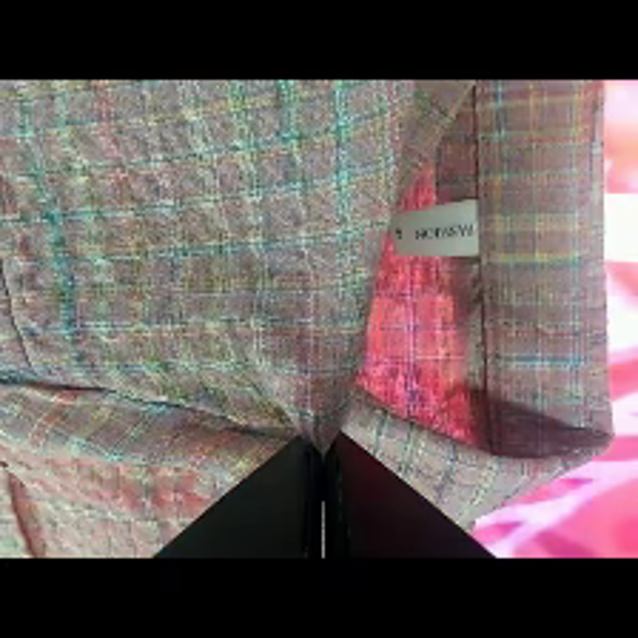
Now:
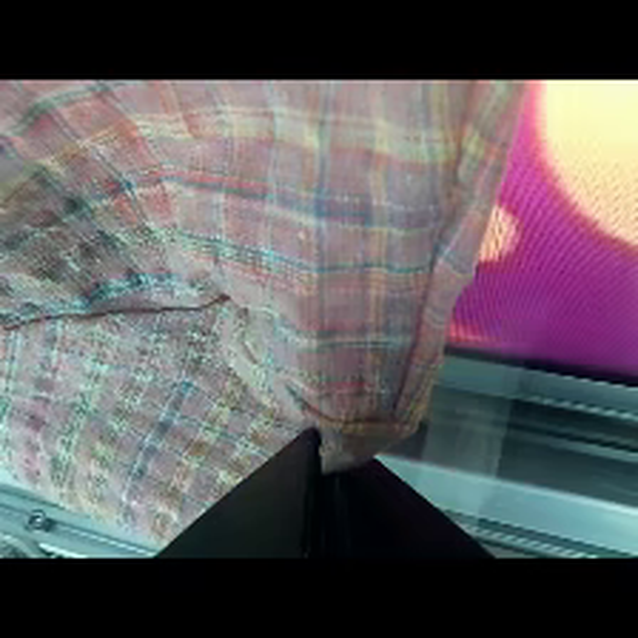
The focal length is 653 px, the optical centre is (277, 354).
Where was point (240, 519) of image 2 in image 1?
on the gripper
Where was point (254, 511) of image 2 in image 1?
on the gripper
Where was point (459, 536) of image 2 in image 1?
on the gripper
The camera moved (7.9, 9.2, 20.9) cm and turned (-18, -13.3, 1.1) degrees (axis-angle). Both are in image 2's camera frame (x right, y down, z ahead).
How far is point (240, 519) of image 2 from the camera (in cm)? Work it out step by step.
In image 1: it moves with the camera, so can't triangulate
Depth by eye ≈ 11.2 cm
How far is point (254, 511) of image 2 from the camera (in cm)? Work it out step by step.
In image 1: it moves with the camera, so can't triangulate
Depth by eye ≈ 11.5 cm
